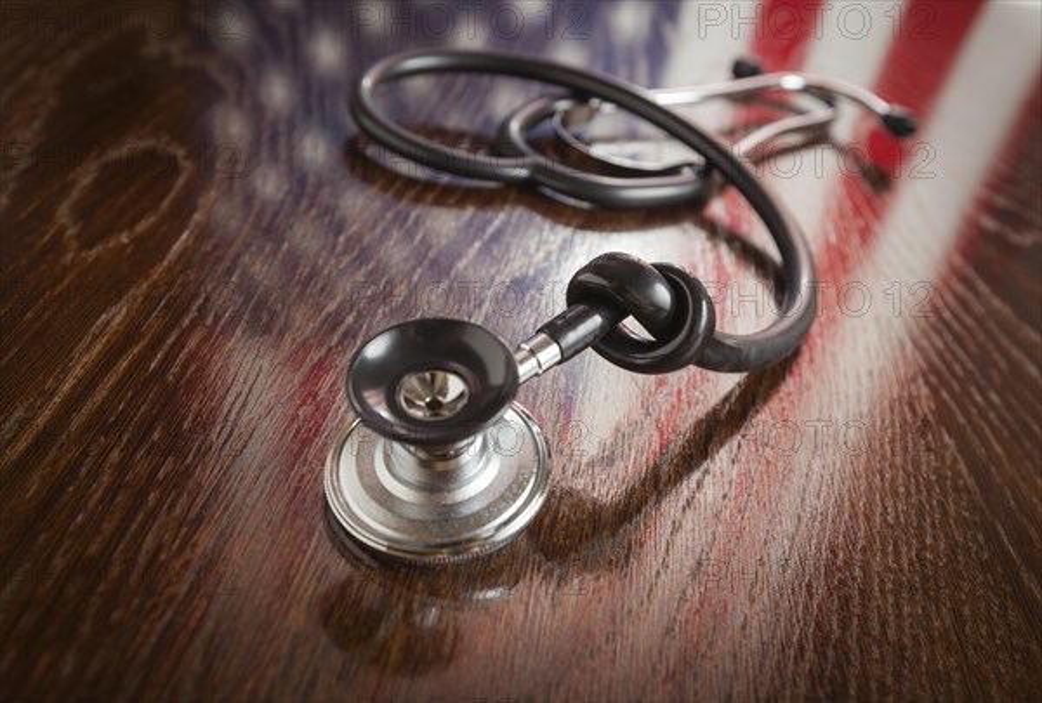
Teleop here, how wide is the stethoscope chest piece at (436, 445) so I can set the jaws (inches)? approximately 1.9 in
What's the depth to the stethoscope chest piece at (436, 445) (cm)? approximately 28.3 cm
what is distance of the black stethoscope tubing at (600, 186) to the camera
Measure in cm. approximately 42.6 cm
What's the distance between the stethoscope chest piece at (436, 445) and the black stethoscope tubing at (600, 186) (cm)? approximately 16.7 cm
